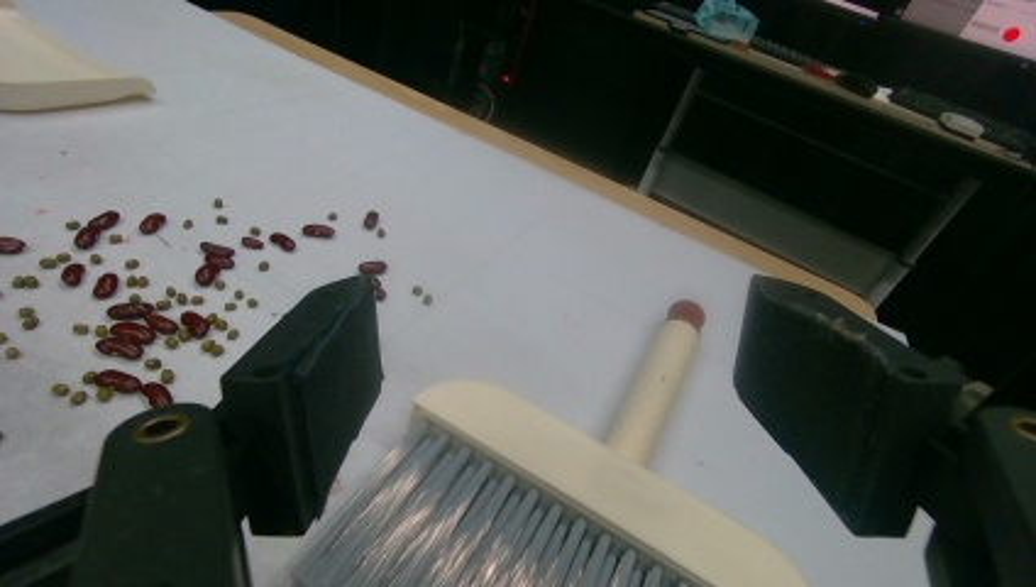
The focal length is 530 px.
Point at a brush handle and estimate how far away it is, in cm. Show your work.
Location: (638, 424)
Endpoints: (637, 380), (674, 397)
Apparent span = sqrt((674 - 637)**2 + (397 - 380)**2) = 41 px
Real span ~ 2.1 cm
Depth = focal length * real span / apparent span = 530 * 2.1 / 41 = 27.1 cm
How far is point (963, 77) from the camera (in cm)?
127.7
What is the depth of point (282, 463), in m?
0.066
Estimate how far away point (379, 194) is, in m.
0.363
